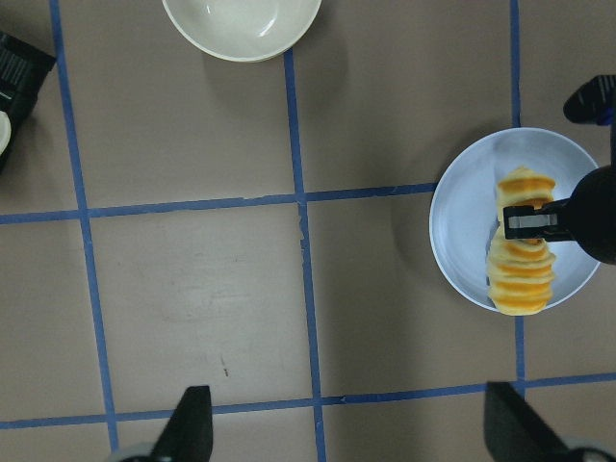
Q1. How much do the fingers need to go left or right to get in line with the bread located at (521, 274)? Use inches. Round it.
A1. right 8 in

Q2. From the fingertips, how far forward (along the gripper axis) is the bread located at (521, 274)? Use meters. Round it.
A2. approx. 0.29 m

